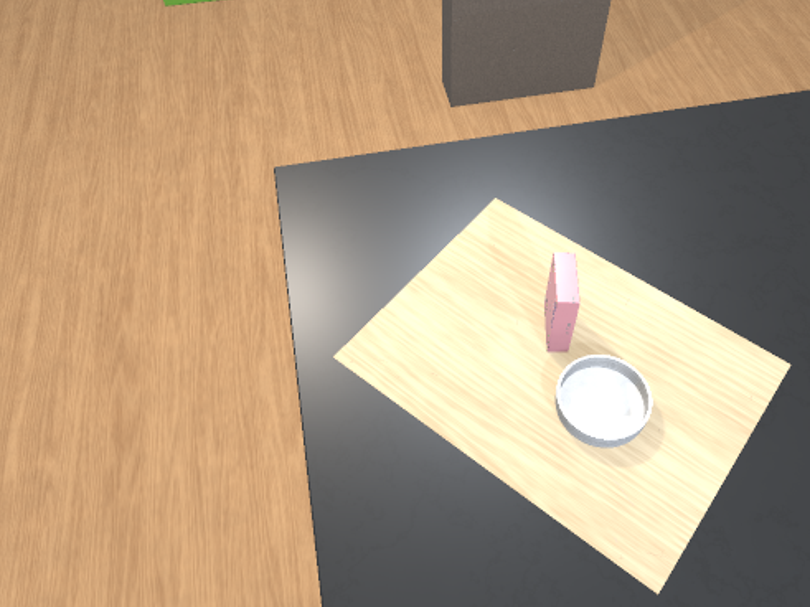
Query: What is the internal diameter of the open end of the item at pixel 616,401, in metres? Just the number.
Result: 0.096
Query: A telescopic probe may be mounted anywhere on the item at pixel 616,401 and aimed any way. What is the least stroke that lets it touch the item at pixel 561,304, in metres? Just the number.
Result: 0.022
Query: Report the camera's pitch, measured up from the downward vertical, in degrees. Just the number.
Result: 35
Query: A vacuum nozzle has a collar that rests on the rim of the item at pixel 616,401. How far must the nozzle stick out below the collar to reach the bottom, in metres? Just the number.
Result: 0.020
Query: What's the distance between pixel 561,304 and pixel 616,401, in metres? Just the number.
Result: 0.131
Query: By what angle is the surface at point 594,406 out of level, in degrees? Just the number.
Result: 0
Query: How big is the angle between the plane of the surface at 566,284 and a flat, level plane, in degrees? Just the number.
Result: 0
